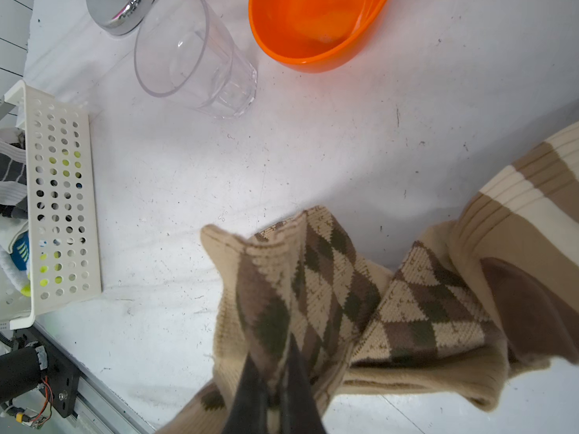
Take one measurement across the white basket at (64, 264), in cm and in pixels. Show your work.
Actual span ≈ 27.7 cm
Edge pixels: (33, 88), (34, 320)
Span in the image = √((34 − 33)² + (320 − 88)²) = 232 px
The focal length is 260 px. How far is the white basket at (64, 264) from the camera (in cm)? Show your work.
Distance = focal length × actual span ÷ span in the image = 260 × 27.7 ÷ 232 = 31.0 cm
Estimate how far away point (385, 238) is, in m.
0.21
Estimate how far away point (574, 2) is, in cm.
17.0
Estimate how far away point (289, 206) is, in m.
0.25
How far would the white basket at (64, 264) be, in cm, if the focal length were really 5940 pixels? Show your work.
Distance = focal length × actual span ÷ span in the image = 5940 × 27.7 ÷ 232 = 709.2 cm
